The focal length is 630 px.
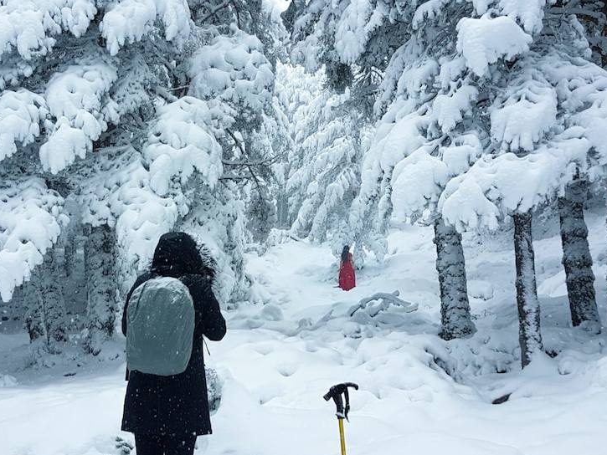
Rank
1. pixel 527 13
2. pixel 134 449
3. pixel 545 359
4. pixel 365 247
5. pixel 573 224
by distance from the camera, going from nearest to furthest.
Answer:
pixel 134 449
pixel 527 13
pixel 545 359
pixel 573 224
pixel 365 247

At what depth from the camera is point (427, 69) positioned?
8050mm

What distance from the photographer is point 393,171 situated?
7565mm

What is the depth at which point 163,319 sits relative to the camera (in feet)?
14.0

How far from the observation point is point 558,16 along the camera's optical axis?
8.04 metres

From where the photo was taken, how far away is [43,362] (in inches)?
411

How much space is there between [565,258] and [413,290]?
11.5 metres

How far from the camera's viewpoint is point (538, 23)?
6863 mm

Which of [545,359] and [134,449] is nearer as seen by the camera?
[134,449]

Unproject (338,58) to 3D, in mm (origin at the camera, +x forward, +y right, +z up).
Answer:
(10756, 585, 2886)

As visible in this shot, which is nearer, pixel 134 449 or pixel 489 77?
pixel 134 449

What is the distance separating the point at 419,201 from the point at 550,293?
1306 cm

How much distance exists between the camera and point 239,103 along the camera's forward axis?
1103 centimetres

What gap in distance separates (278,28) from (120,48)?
19.5ft

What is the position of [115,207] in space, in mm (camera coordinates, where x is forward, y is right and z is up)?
(8907, -2712, 285)

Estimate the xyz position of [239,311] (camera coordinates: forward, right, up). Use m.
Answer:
(14.47, -1.49, -1.90)

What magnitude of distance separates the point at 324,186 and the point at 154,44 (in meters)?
12.7

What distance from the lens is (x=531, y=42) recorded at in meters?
7.41

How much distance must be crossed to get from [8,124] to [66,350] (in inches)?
183

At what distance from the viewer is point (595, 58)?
8.88 m

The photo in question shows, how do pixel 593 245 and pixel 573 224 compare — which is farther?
pixel 593 245

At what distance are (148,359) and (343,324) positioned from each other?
8.10m

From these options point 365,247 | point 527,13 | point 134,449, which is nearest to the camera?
point 134,449
